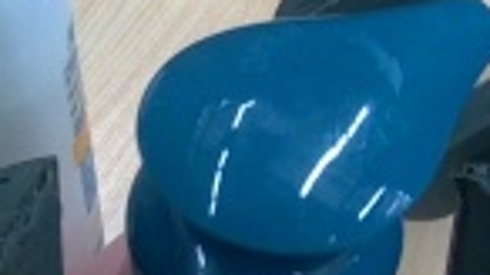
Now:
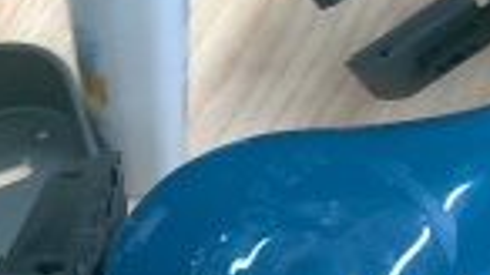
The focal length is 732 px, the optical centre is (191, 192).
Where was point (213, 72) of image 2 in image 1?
hidden
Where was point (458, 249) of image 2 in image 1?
moved
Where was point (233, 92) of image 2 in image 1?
hidden
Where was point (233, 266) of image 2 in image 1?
moved
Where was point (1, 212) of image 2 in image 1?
out of view
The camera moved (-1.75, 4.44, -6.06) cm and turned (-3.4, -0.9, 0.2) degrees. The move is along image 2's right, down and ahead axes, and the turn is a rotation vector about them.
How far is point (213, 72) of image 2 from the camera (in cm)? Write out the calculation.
In image 1: hidden, so can't triangulate
Depth ≈ 30.8 cm
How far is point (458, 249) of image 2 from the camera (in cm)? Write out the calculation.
In image 1: it moved, so can't triangulate
Depth ≈ 7.3 cm
